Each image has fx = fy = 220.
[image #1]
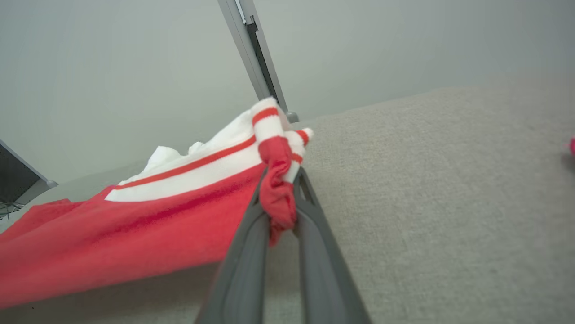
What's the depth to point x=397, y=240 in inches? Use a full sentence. The camera sees point x=397, y=240 at a depth of 6.2 inches.
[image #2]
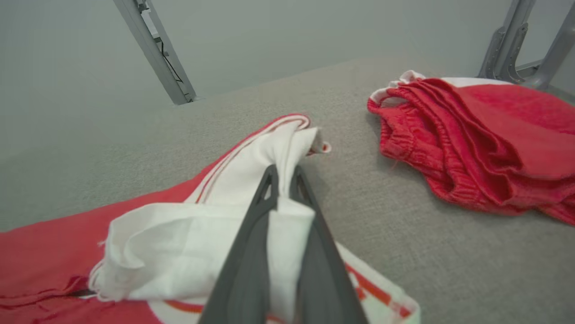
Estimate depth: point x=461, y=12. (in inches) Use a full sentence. Point x=461, y=12 appears at a camera distance of 24.1 inches.
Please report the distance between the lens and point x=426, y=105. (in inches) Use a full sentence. The z-distance from the camera to point x=426, y=105 is 6.6 inches.
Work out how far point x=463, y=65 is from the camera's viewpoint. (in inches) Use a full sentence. In this image, the depth of point x=463, y=65 is roughly 28.4 inches.
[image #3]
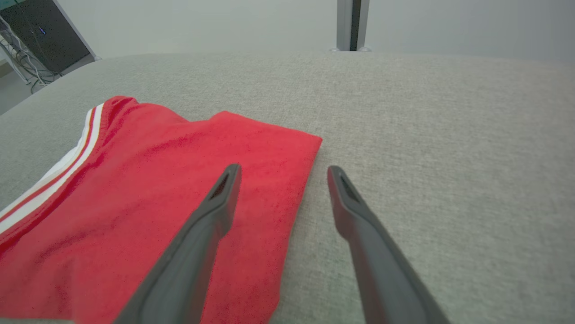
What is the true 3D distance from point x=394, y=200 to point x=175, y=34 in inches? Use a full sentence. The 3D distance between point x=394, y=200 and point x=175, y=34 comes to 31.9 inches.
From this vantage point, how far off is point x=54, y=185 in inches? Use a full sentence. The z-distance from the camera to point x=54, y=185 is 6.3 inches.
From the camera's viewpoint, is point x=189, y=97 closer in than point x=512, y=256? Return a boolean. false
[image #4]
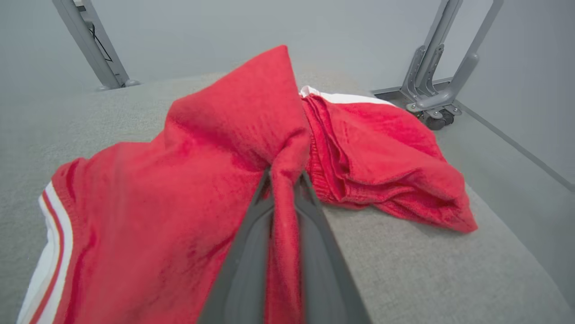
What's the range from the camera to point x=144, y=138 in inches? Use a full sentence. The image puts point x=144, y=138 at a depth of 9.0 inches.
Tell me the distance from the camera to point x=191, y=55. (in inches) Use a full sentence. The depth of point x=191, y=55 is 23.9 inches.
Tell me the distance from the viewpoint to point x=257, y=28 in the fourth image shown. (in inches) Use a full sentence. Measured from the camera, point x=257, y=28 in the fourth image shown is 24.1 inches away.
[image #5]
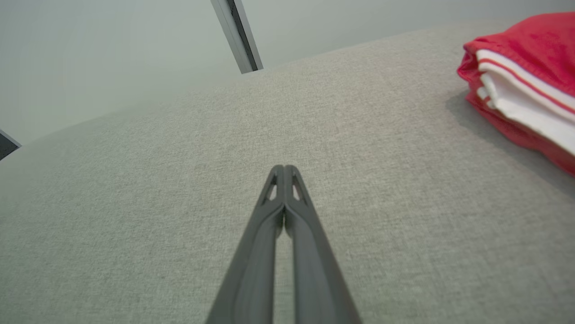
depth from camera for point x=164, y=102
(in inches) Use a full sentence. From the lens, point x=164, y=102 is about 14.6 inches away.
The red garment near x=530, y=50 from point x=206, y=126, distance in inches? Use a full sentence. Going straight from the red garment near x=530, y=50 to point x=206, y=126 covers 11.1 inches.
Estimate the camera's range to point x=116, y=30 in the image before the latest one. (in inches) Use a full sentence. The estimated depth of point x=116, y=30 in the image before the latest one from the camera is 20.2 inches.
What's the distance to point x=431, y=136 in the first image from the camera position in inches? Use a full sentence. Point x=431, y=136 in the first image is at a depth of 9.1 inches.
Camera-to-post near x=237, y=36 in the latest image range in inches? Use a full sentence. Measured from the camera, the post near x=237, y=36 in the latest image is 23.7 inches away.
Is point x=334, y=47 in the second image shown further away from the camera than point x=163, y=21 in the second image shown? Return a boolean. true
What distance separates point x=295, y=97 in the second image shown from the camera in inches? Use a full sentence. Looking through the camera, point x=295, y=97 in the second image shown is about 11.3 inches away.
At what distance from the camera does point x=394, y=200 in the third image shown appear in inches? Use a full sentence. The camera sees point x=394, y=200 in the third image shown at a depth of 5.4 inches.
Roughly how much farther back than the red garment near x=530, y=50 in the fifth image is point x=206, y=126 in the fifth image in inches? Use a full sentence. The additional distance from the camera to point x=206, y=126 in the fifth image, beyond the red garment near x=530, y=50 in the fifth image, is 5.0 inches.
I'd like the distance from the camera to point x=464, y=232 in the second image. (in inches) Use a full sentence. The estimated depth of point x=464, y=232 in the second image from the camera is 5.2 inches.
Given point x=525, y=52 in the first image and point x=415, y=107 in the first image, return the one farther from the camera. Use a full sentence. Ranking point x=525, y=52 in the first image and point x=415, y=107 in the first image by depth, the farther comes out as point x=525, y=52 in the first image.
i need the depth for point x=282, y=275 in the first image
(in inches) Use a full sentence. The estimated depth of point x=282, y=275 in the first image from the camera is 6.3 inches.
